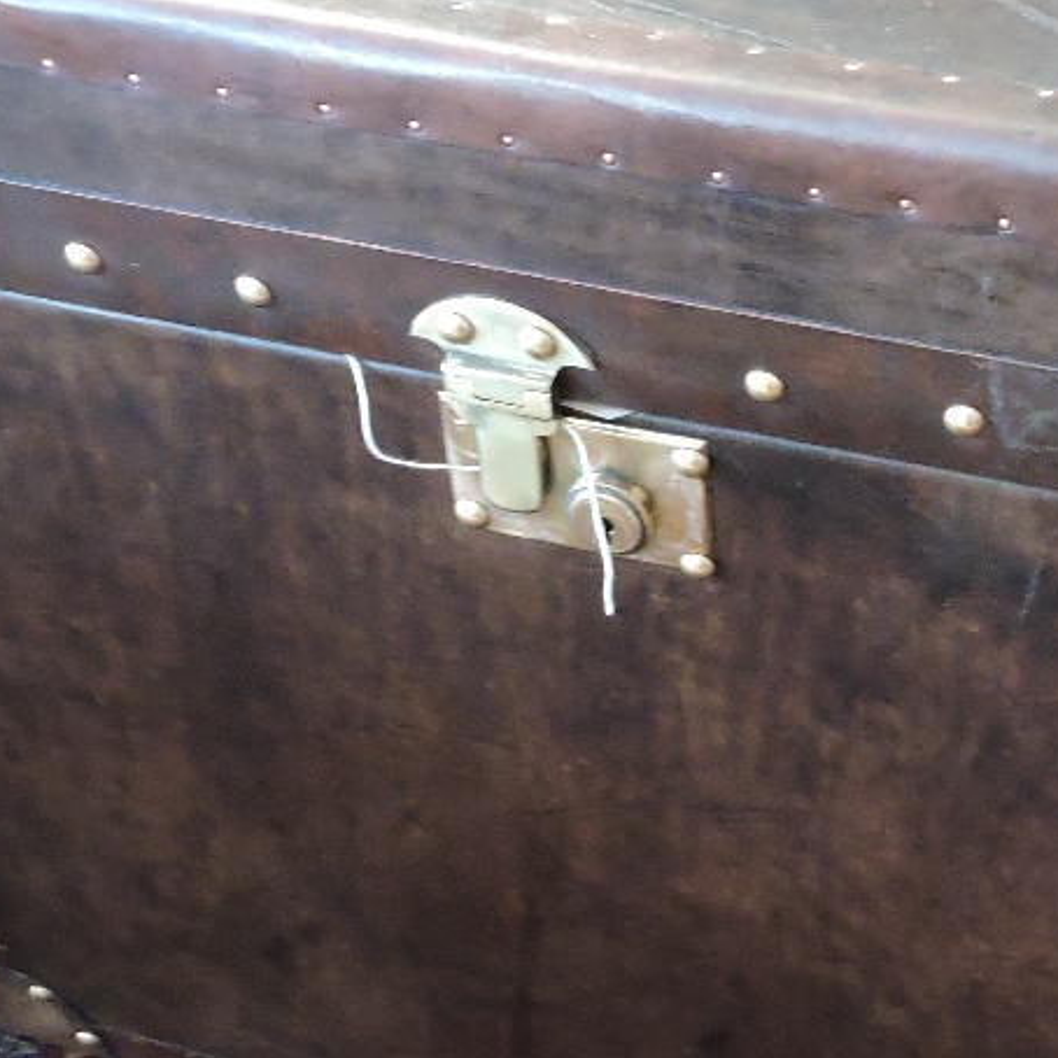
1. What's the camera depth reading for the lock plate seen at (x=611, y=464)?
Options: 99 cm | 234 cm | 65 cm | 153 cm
99 cm
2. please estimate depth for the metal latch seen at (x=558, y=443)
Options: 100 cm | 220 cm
100 cm
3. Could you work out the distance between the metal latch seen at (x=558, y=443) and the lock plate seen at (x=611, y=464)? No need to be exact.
2 cm
